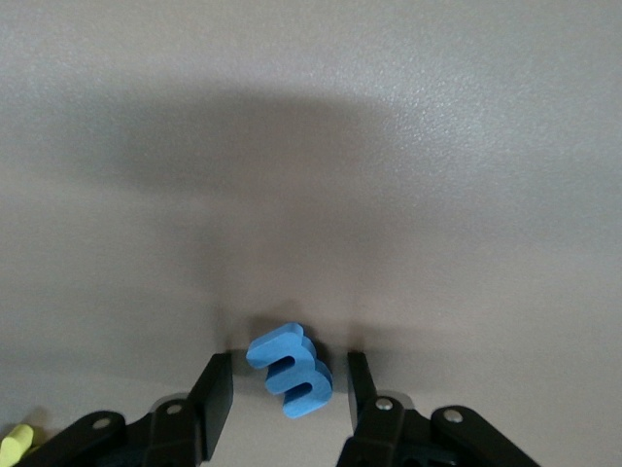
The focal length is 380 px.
Operator: What's the camera depth reading for the blue letter at (290, 370)?
Robot: The blue letter at (290, 370) sits about 0.146 m away.
Operator: Determine whether point (86, 62) is located at a distance greater than 0.2 m from the camera.
Robot: Nope.
Operator: Give me the depth of point (421, 142).
Robot: Somewhere near 0.131 m.
Operator: Measure the straight-line distance from the blue letter at (290, 370) to point (233, 172).
Robot: Estimated: 0.078 m.
Operator: Could you estimate how far point (390, 246) is from the camera?
Robot: Point (390, 246) sits about 0.141 m away.
Operator: Depth of point (553, 297) from the viewer?
Robot: Estimated at 0.145 m.
Operator: Range to point (481, 193)?
Robot: Around 0.135 m.
